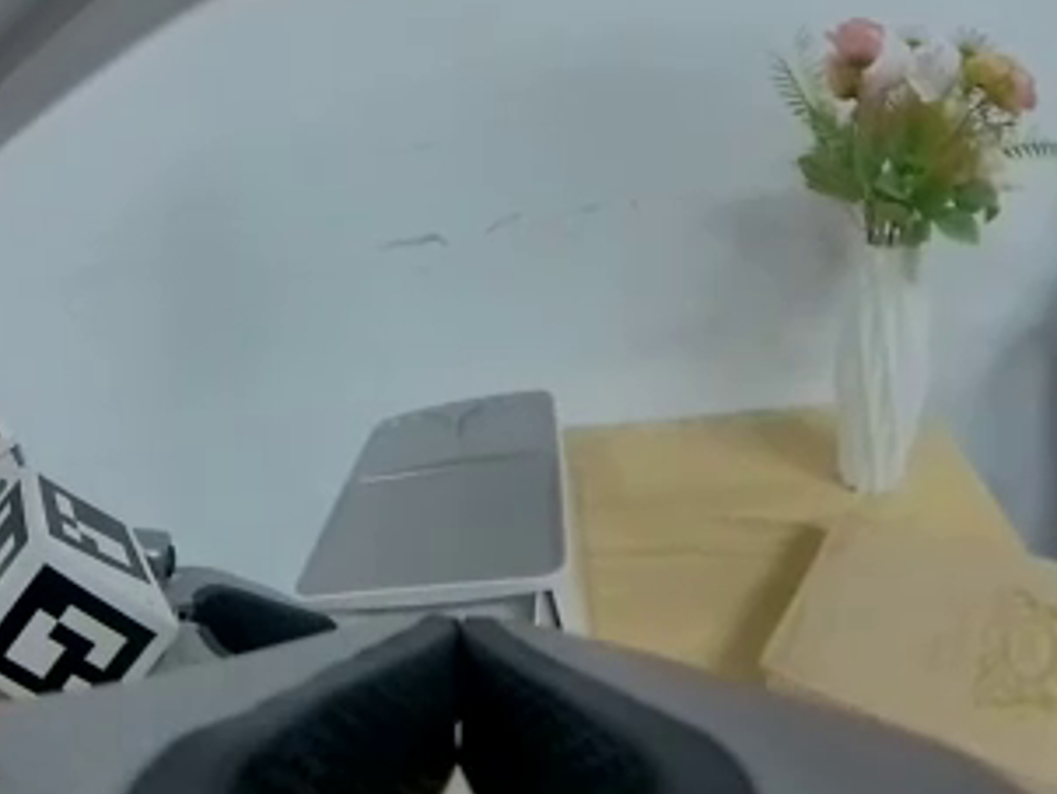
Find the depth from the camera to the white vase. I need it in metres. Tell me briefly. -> Depth: 0.320 meters.
